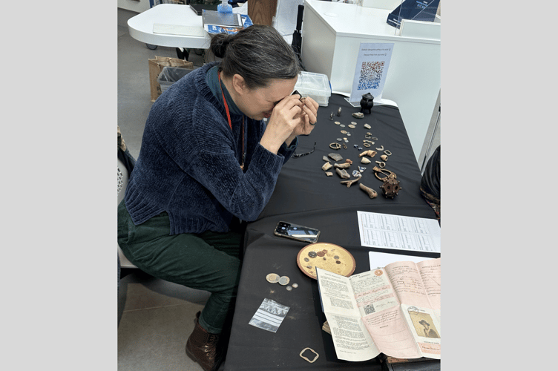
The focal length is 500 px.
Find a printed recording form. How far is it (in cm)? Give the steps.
Position in the image: (398, 232)
Opposite edges: (358, 226), (439, 237)
Size in the image = √((439 - 358)² + (237 - 226)²) = 82 px
True size ≈ 25.0 cm
Depth = focal length · true size / size in the image = 500 · 25.0 / 82 = 152.4 cm
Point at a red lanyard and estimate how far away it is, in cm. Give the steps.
Position in the image: (229, 120)
Opposite edges: (217, 72), (243, 169)
Size in the image = √((243 - 217)² + (169 - 72)²) = 100 px
True size ≈ 31.9 cm
Depth = focal length · true size / size in the image = 500 · 31.9 / 100 = 159.5 cm
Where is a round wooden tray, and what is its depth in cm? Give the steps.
Position in the image: (325, 260)
Opposite edges: (297, 257), (355, 263)
Size in the image = √((355 - 297)² + (263 - 257)²) = 58 px
True size ≈ 16.1 cm
Depth = focal length · true size / size in the image = 500 · 16.1 / 58 = 138.8 cm
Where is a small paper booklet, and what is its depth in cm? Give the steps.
Position in the image: (384, 311)
Opposite edges: (325, 312), (439, 308)
Size in the image = √((439 - 325)² + (312 - 308)²) = 114 px
True size ≈ 26.6 cm
Depth = focal length · true size / size in the image = 500 · 26.6 / 114 = 116.7 cm
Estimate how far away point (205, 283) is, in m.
1.650
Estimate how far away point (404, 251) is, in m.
1.444
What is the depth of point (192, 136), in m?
1.437
